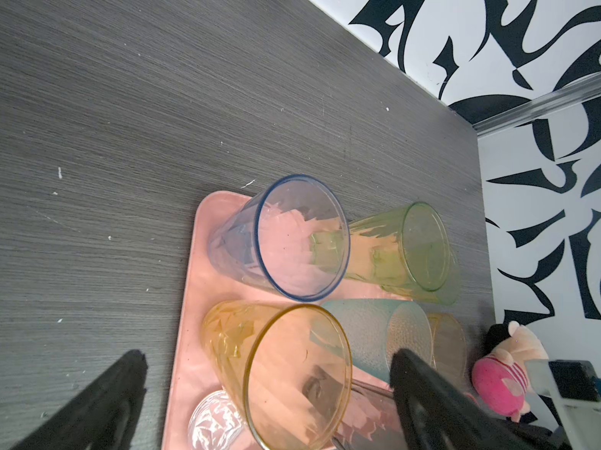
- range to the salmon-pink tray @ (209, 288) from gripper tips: 7.7 inches
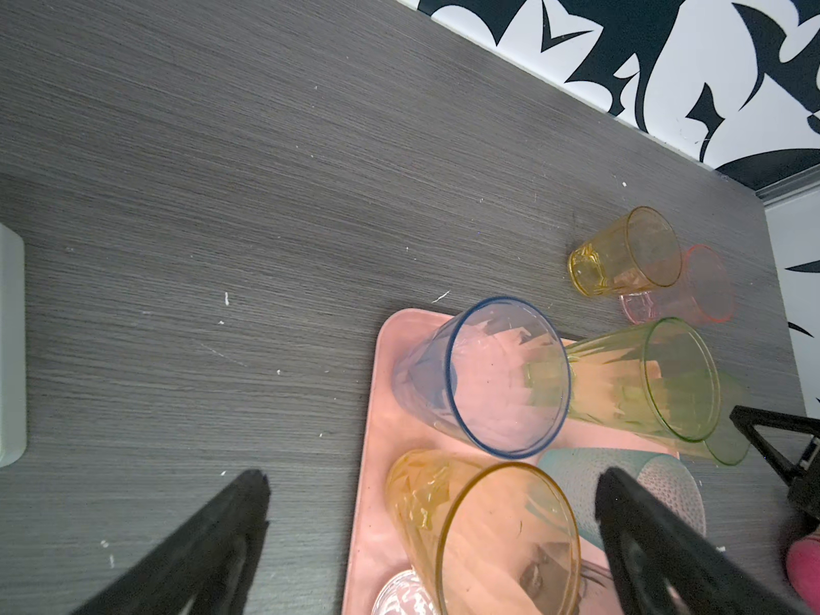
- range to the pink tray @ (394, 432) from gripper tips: 8.4 inches
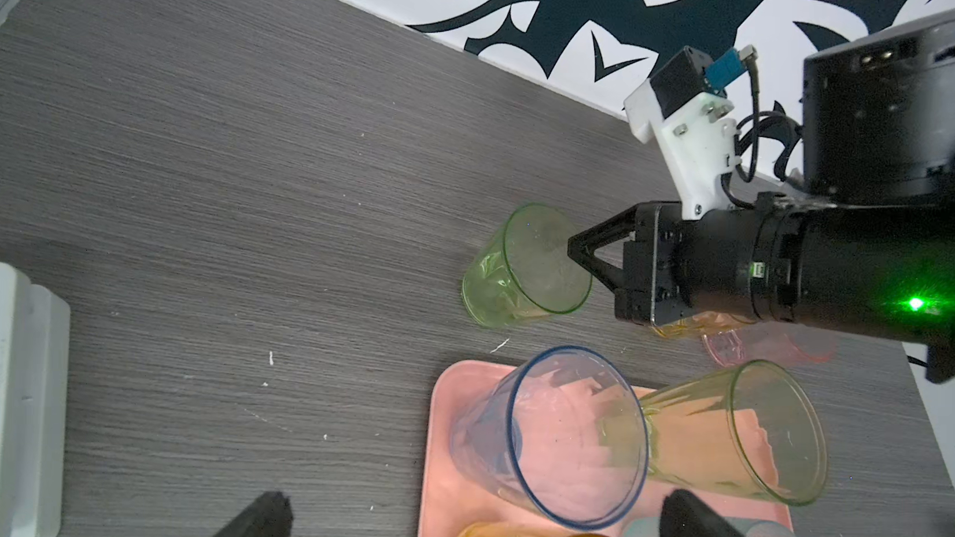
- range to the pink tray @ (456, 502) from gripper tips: 8.9 inches
